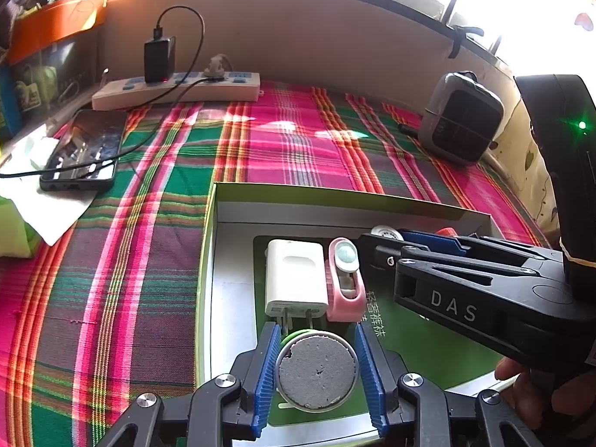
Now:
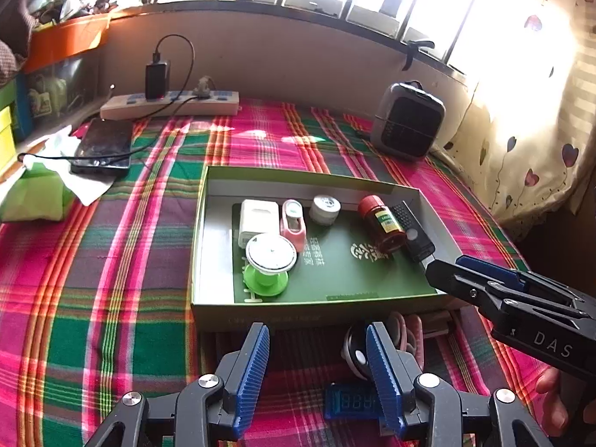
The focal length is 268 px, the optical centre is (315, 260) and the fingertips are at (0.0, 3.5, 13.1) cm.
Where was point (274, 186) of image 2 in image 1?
[313, 210]
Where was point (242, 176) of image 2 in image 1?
[266, 196]
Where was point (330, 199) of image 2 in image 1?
[391, 231]
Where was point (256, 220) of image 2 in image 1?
[291, 277]
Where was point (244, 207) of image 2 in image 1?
[273, 253]
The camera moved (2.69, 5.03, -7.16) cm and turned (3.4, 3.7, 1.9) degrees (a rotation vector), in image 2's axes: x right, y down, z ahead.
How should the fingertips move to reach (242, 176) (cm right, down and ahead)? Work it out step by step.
Same point in image 1: (266, 196)
Lens distortion: too large to triangulate
Depth by eye ≈ 23.7 cm
Right of the camera ≈ -6.9 cm
Down from the camera ≈ -7.9 cm
Offset = (right, down, depth) - fingertips = (-6.9, -7.9, 23.7) - (0.0, 3.5, 13.1) = (-6.9, -11.4, 10.6) cm
If I closed now, would that point be between the fingertips? no
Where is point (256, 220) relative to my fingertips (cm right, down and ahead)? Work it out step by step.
Same point in image 1: (291, 277)
Lens distortion: small
Corrected for the turn = (291, 277) rotated by (-3.4, -3.7, -1.9) degrees = (274, 294)
Shift in y = 294 - 220 = 74 px
Pixels from centre = 294 - 260 = 34 px
Depth = (focal length · move down - pixels from centre · move ahead) / shift = (268 · 5.03 - 34 · (-7.16)) / 74 = (1348.04 - (-243.44)) / 74 = 1591.48 / 74 = 21.5 cm
Right of the camera ≈ -4.9 cm
Down from the camera ≈ -3.3 cm
Offset = (right, down, depth) - fingertips = (-4.9, -3.3, 21.5) - (0.0, 3.5, 13.1) = (-4.9, -6.8, 8.4) cm
If I closed now, would that point be between the fingertips? no
